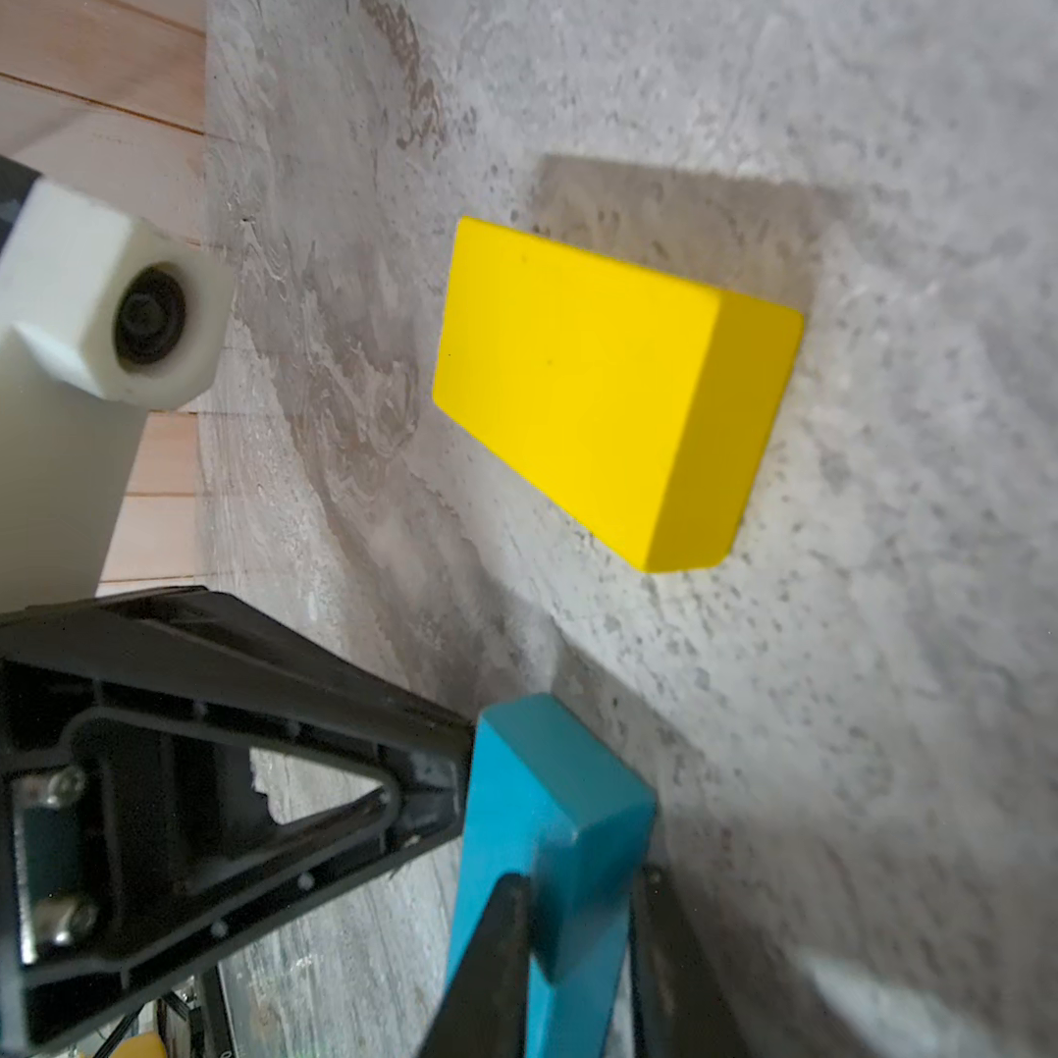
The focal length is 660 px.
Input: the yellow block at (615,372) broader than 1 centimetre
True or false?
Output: true
